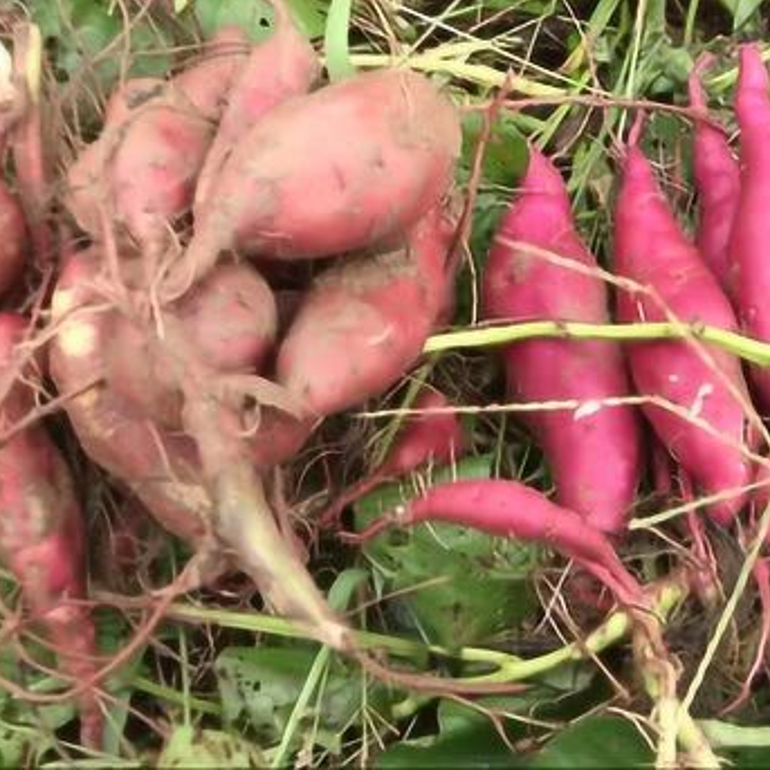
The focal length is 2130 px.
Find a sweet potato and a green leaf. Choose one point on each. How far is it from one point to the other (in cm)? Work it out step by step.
Sweet potato: pixel (19, 488), depth ≈ 89.7 cm
Green leaf: pixel (450, 571), depth ≈ 93.7 cm
Gap in the image plane ≈ 18.5 cm
Depth gap = 93.7 − 89.7 = 4.0 cm
Straight-line distance = √(gap in the image plane² + depth gap²) = √(18.5² + 4.0²) = 18.9 cm
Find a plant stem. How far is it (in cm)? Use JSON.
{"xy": [762, 358], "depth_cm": 92.2}
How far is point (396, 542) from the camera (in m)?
0.956
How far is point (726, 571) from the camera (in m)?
0.936
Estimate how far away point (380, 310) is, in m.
0.905
